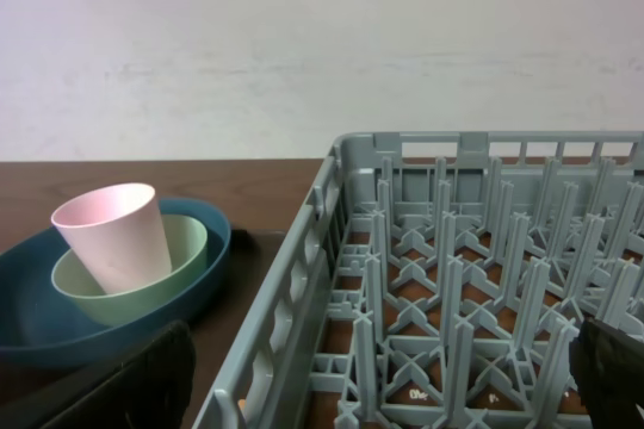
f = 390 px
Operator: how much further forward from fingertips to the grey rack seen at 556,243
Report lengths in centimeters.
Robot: about 24.4 cm
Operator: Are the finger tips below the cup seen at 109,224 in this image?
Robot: yes
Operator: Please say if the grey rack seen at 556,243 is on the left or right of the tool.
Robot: right
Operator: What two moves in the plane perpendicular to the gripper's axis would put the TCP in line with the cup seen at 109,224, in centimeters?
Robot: left: 20.5 cm and down: 5.8 cm
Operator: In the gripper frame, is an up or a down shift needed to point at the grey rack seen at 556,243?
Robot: down
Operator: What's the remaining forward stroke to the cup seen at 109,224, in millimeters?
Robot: about 188 mm
